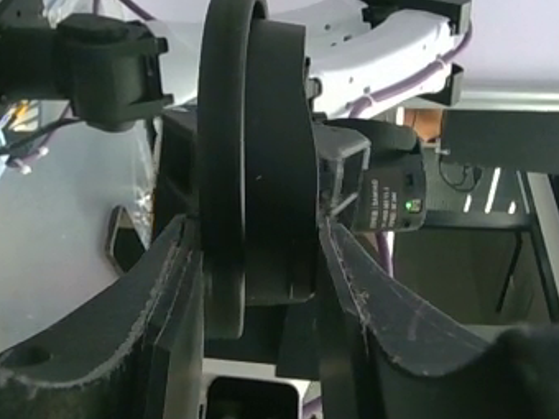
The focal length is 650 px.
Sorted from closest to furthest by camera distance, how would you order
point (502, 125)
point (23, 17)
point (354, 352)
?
point (354, 352), point (23, 17), point (502, 125)

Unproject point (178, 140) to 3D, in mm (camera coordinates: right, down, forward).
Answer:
(-37, -26, 237)

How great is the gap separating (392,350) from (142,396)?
1.04 inches

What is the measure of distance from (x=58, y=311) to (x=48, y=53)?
312mm

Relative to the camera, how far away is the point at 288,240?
0.447 ft

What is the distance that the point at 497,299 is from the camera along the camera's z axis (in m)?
5.52

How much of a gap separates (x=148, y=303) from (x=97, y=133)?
0.75 metres

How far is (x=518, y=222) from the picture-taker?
545.5 centimetres

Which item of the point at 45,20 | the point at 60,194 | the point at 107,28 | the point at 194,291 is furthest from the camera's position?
the point at 60,194

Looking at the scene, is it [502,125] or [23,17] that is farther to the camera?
[502,125]

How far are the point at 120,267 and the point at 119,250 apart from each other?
0.082 ft

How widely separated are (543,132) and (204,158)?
99.8 cm

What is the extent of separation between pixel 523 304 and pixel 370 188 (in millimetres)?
5399

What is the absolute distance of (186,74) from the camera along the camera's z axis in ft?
1.69

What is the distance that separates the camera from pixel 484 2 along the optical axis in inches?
31.70

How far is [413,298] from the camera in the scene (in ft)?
0.31

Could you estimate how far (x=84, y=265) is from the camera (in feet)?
2.57

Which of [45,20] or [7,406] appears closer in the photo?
[7,406]

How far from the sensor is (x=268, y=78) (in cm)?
13.4

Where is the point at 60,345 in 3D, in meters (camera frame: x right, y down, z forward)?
(-0.025, 0.015, 0.074)

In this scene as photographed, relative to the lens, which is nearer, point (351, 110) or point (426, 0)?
point (351, 110)

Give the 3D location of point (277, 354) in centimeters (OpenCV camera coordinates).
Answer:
(-0.1, 5.8, 27.0)

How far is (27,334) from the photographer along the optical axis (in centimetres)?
64.3
